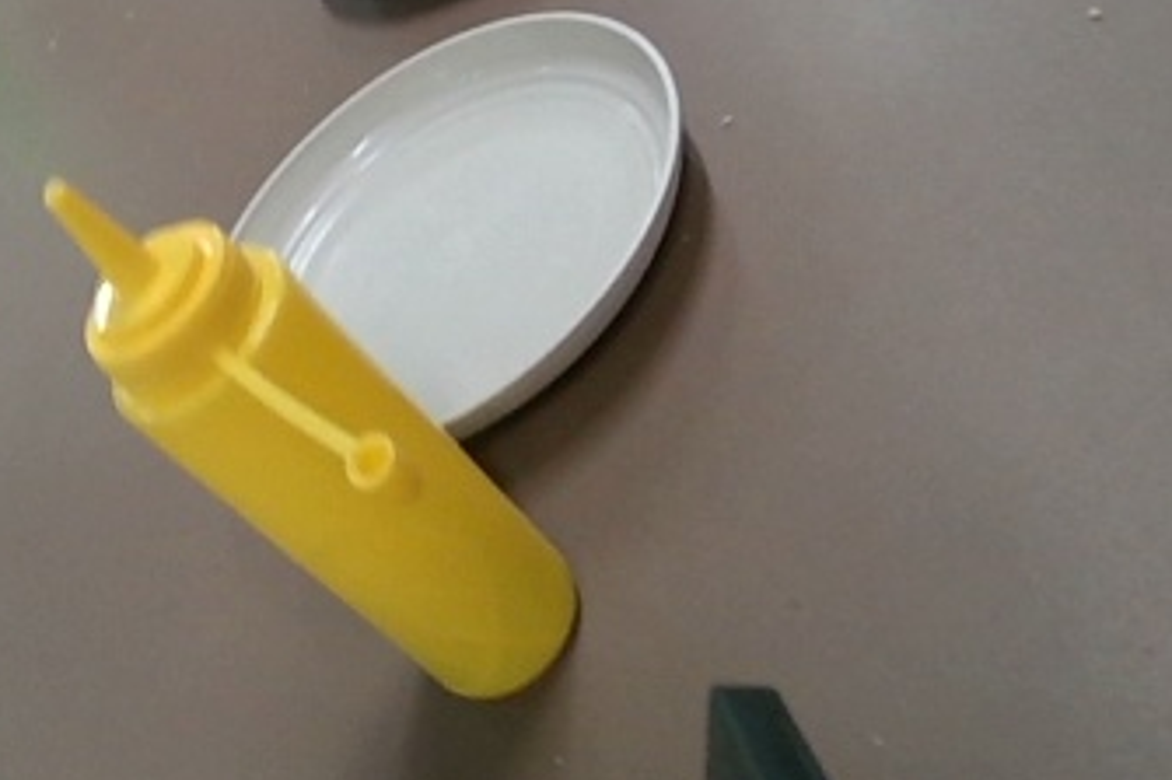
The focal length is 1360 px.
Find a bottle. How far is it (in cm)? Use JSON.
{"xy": [320, 452], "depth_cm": 29.0}
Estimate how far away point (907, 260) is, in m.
0.372
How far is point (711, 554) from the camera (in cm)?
34.5
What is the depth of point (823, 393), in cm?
35.9
